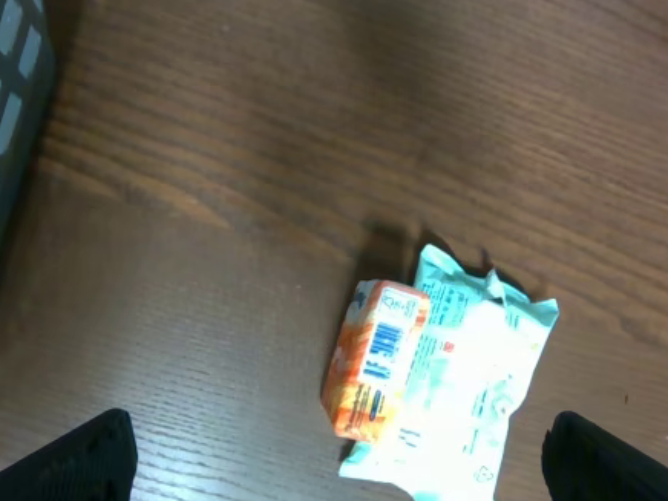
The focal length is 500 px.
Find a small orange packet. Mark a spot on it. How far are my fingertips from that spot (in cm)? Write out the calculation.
Where the fingertips would meet: pixel (331, 440), depth ≈ 9.5 cm
Small orange packet: pixel (388, 310), depth ≈ 23.1 cm
Ahead = object depth - fingertip depth = 23.1 - 9.5 = 13.6 cm
Right of the fingertips ≈ 2.5 cm
Down from the fingertips ≈ -1.2 cm
Total distance = √(ahead² + right² + down²) = √(13.6² + 2.5² + (-1.2)²) = 13.9 cm
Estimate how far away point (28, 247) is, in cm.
26.1
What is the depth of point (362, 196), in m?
0.286
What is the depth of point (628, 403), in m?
0.302
